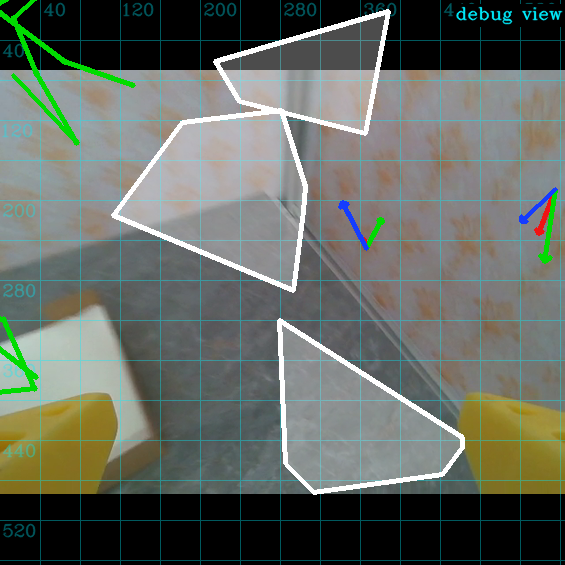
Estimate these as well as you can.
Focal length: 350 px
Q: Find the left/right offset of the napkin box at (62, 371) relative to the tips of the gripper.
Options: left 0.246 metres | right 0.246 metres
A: left 0.246 metres
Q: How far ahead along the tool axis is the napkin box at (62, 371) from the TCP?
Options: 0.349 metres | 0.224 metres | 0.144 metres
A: 0.224 metres
